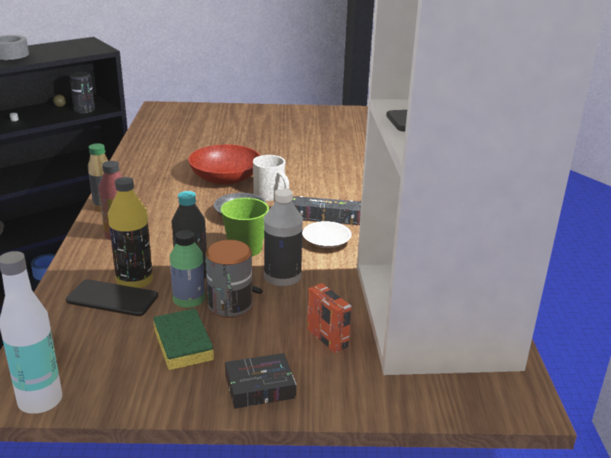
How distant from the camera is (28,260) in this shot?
261.5cm

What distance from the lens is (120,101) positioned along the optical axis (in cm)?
234.7

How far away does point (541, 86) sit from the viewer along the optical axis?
0.863 metres

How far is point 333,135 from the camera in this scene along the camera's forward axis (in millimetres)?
1902

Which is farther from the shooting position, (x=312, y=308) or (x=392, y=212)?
(x=392, y=212)

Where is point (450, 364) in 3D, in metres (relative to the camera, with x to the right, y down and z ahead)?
(0.216, 0.202, 1.065)

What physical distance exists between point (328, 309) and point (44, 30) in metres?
2.673

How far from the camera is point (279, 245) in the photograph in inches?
48.30

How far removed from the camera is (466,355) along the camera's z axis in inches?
41.69

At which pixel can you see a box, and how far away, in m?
(328, 317), 1.093 m

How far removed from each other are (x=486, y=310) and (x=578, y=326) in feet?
6.237

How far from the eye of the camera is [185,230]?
1178mm

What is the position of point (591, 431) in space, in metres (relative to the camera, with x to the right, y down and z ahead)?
(0.898, 0.637, 2.249)

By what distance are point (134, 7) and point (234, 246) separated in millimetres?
2625

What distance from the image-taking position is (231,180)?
5.189 feet

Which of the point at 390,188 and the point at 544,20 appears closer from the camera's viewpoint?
the point at 544,20

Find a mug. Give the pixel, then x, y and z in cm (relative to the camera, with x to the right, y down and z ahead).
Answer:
(269,176), at (-7.7, -11.2, 152.9)

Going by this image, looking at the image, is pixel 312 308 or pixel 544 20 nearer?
pixel 544 20

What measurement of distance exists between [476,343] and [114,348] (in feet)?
1.801
